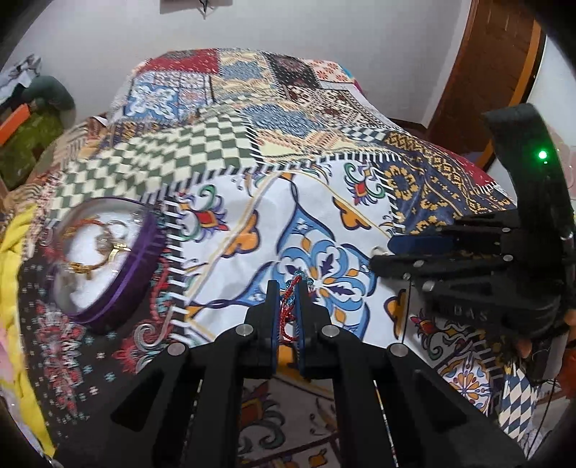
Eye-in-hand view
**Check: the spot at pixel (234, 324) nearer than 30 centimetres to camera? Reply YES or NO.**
YES

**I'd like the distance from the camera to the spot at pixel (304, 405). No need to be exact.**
10 centimetres

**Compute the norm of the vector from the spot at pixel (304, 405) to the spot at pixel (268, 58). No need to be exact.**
76 centimetres

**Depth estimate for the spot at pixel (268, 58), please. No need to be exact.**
52 centimetres

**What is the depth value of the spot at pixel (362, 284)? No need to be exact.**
16 centimetres

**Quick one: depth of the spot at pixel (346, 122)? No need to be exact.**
44 centimetres

